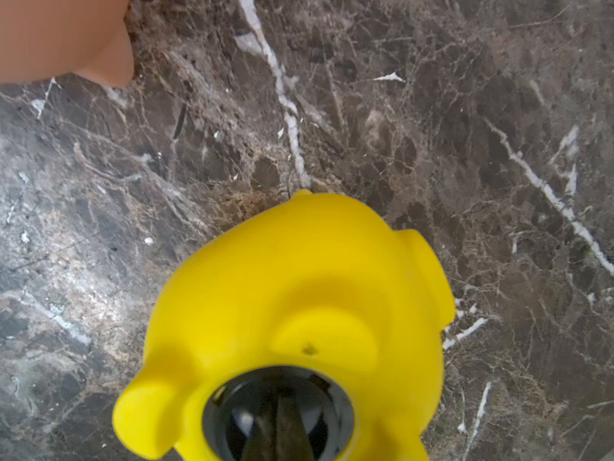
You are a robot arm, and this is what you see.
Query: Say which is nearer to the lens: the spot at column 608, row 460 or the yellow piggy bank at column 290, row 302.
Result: the yellow piggy bank at column 290, row 302
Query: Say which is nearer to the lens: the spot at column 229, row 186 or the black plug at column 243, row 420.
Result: the black plug at column 243, row 420
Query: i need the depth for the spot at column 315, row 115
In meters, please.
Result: 0.168 m
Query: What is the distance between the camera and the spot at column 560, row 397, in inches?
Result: 11.2 in
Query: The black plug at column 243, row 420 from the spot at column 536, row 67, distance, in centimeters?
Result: 24.1 cm
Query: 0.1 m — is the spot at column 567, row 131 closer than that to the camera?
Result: no
